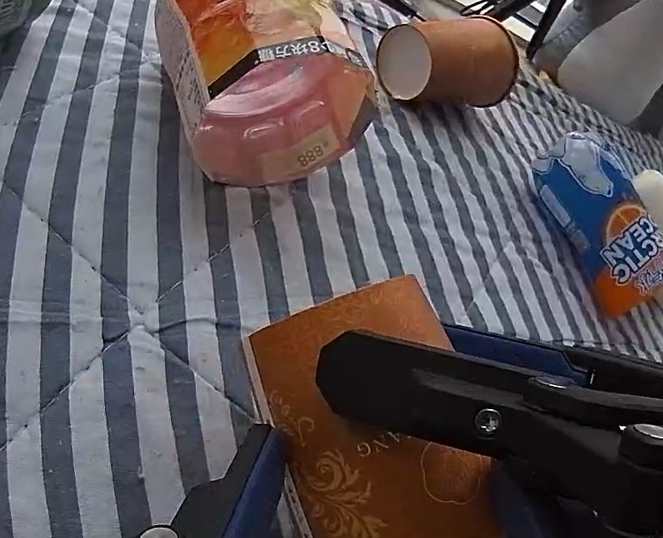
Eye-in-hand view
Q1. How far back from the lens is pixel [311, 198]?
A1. about 10.0 inches

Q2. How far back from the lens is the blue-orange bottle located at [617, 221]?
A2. about 12.3 inches

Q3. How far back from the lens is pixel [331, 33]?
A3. about 7.6 inches

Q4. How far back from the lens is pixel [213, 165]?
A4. about 8.5 inches

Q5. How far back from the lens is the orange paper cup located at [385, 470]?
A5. about 4.4 inches

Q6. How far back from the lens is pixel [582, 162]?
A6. about 12.8 inches

